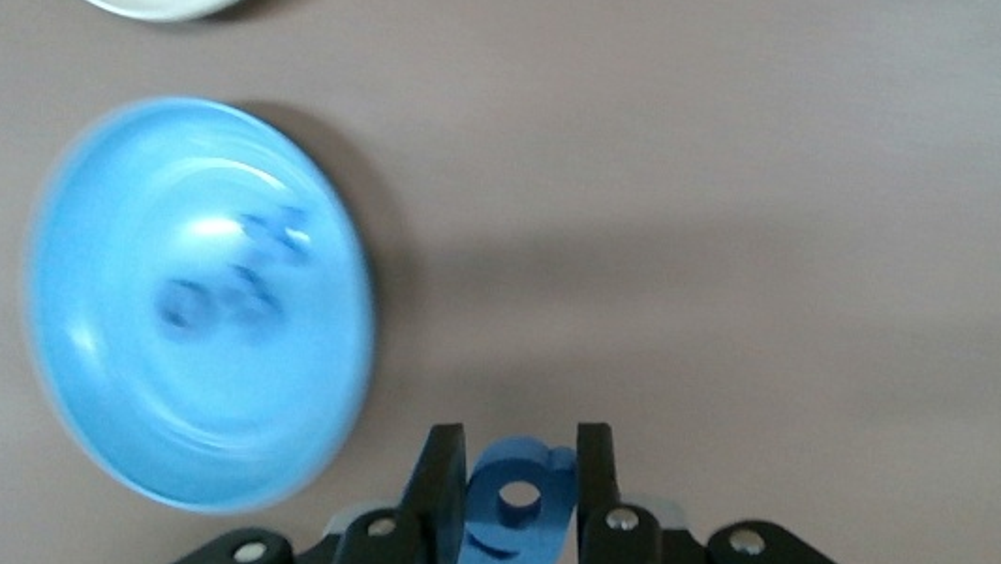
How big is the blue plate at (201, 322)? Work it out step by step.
True size ≈ 18.8 cm
Edges: (200, 100), (200, 510)
Size in pixels = 510 − 100 = 410 px
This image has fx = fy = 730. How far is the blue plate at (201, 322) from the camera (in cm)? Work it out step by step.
Distance from the camera = focal length × true size / size in pixels = 730 × 18.8 / 410 = 33.5 cm
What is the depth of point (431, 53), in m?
0.322
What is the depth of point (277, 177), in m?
0.331
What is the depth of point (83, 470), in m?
0.389
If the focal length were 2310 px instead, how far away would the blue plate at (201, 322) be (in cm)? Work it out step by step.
Distance from the camera = focal length × true size / size in pixels = 2310 × 18.8 / 410 = 105.9 cm
